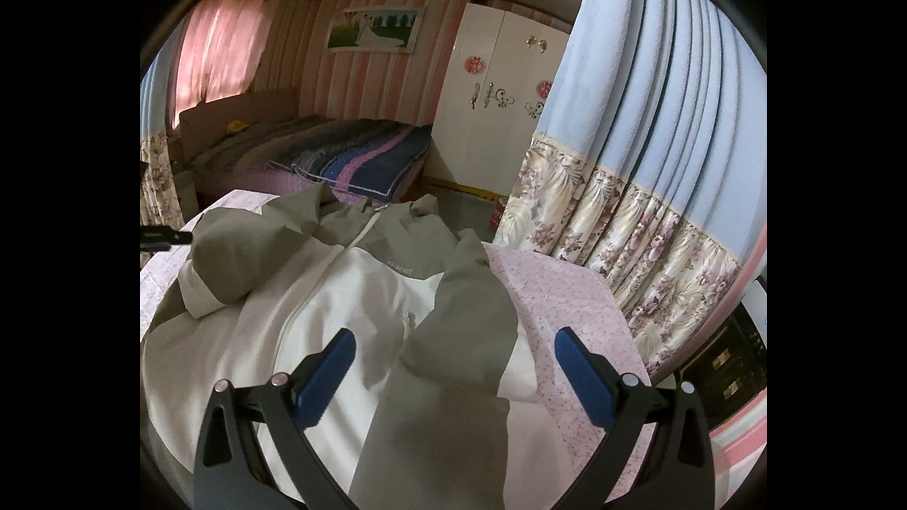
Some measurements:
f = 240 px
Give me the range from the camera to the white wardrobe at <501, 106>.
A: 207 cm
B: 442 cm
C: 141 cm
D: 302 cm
A
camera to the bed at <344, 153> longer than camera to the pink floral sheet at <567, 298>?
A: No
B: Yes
B
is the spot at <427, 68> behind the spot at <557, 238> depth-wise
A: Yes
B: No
A
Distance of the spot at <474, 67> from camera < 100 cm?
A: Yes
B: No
B
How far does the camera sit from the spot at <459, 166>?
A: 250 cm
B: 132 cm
A
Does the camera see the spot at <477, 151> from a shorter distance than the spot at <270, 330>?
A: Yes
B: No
B
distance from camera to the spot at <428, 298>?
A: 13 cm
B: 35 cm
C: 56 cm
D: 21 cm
B
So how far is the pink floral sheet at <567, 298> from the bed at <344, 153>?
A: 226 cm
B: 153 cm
B
